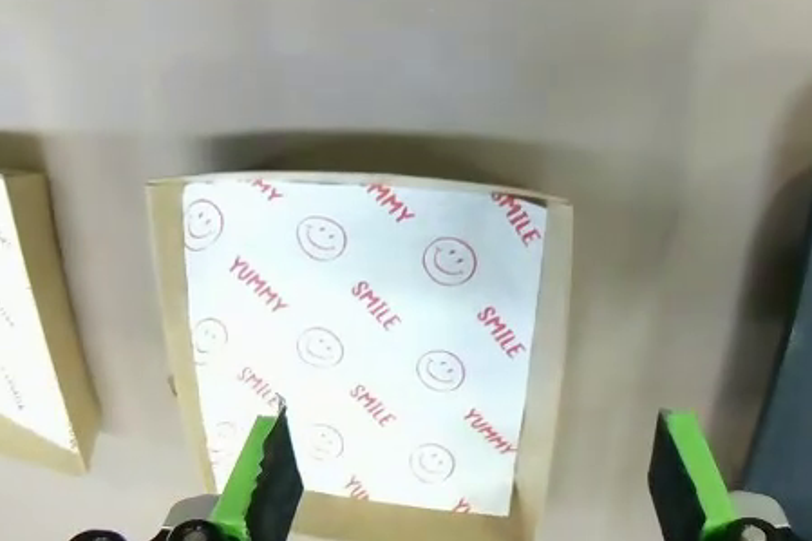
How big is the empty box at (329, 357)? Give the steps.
Physical size ≈ 14.0 cm
Endpoints: (167, 344), (562, 377)
Size in pixels = √((562 − 167)² + (377 − 344)²) = 396 px
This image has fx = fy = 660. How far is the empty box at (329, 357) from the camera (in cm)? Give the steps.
Depth = focal length × physical size ÷ size in pixels = 660 × 14.0 ÷ 396 = 23.3 cm
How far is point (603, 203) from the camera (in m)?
0.207
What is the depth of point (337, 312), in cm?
23.2
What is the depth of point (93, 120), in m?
0.218
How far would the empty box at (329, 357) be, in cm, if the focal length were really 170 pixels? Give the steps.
Depth = focal length × physical size ÷ size in pixels = 170 × 14.0 ÷ 396 = 6.0 cm
